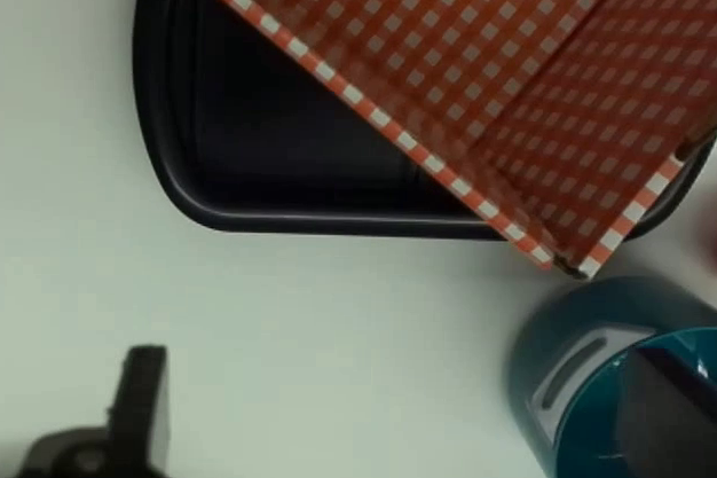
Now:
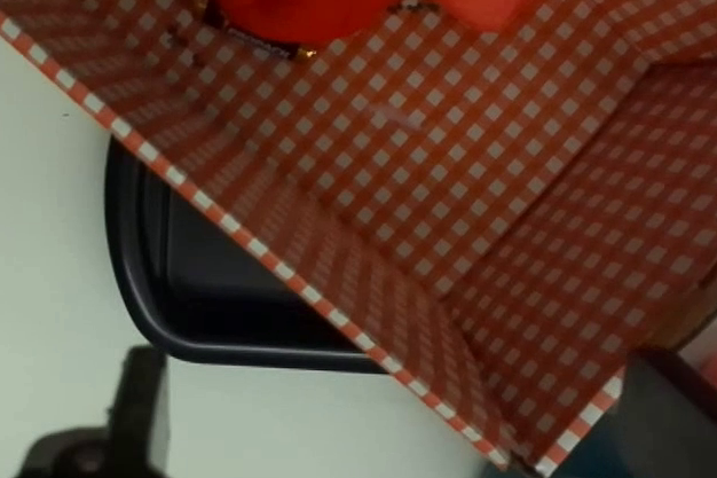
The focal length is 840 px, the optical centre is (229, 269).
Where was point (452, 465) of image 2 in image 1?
[484, 335]
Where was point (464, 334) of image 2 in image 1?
[499, 170]
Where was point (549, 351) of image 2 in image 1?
[587, 165]
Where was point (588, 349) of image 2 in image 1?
[627, 154]
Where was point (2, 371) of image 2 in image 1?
[34, 251]
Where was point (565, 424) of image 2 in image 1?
[607, 224]
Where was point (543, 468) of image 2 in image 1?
[586, 268]
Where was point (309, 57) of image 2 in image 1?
out of view
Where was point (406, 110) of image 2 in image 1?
out of view
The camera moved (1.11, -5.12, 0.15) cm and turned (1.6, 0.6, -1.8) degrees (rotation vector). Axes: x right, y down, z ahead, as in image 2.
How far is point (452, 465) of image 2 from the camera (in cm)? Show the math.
Match in image 1: (484, 335)
Lens distortion: small
With the camera's turn undone = (484, 335) rotated by (-1.6, -0.6, 1.8) degrees = (473, 366)
Shift in y = 366 - 465 = -99 px
Pixels from centre = 366 - 269 = 97 px
Depth = (focal length × move down - pixels from centre × move ahead) / shift = (840 × (-5.12) - 97 × 0.15) / (-99) = (-4300.8 - 14.55) / (-99) = -4315.35 / (-99) = 43.6 cm
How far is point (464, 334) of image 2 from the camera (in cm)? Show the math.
Match in image 1: (499, 170)
Lens distortion: small
With the camera's turn undone = (499, 170) rotated by (-1.6, -0.6, 1.8) degrees = (491, 202)
Shift in y = 202 - 334 = -132 px
Pixels from centre = 202 - 269 = -67 px
Depth = (focal length × move down - pixels from centre × move ahead) / shift = (840 × (-5.12) - (-67) × 0.15) / (-132) = (-4300.8 - (-10.05)) / (-132) = -4290.75 / (-132) = 32.5 cm
